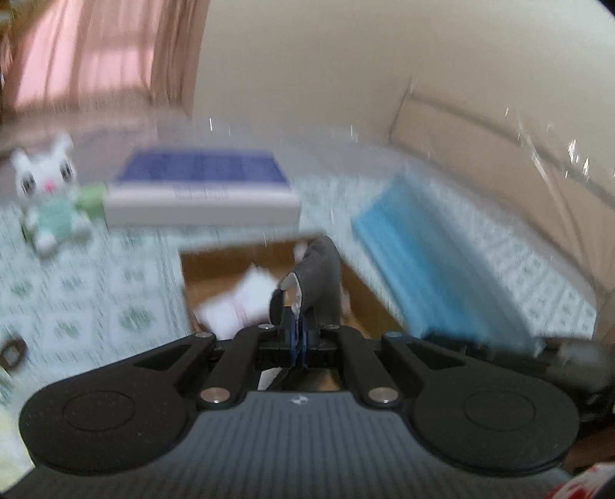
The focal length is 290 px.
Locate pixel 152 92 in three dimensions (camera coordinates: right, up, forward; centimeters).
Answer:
(-95.9, 98.2, 149.7)

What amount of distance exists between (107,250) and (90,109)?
1624 mm

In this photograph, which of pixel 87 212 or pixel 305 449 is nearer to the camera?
pixel 305 449

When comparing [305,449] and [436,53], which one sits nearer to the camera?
[305,449]

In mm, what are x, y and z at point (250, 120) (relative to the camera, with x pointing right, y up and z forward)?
(-237, 581, 1259)

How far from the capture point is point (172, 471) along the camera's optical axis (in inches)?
1.33

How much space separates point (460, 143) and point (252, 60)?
112.1cm

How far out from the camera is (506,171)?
108.1 centimetres

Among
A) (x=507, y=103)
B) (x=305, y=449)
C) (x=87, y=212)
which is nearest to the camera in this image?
(x=305, y=449)

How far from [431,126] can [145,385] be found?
174.0cm

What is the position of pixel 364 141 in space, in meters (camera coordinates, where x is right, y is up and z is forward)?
(0.319, 0.506, 1.338)

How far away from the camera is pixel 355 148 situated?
46.11 inches

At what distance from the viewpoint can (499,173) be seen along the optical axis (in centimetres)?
111.5

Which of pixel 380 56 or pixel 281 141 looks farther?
pixel 380 56

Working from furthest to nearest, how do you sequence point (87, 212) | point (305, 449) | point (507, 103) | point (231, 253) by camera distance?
point (507, 103)
point (87, 212)
point (231, 253)
point (305, 449)

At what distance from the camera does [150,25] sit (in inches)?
49.15

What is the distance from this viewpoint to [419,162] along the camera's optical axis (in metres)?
1.281

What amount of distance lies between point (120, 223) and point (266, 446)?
0.491 m

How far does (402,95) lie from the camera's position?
1.556 meters

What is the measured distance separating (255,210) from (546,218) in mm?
1246

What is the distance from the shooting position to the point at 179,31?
4.272ft

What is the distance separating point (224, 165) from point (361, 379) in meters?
0.596

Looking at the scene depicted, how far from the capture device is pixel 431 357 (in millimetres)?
75
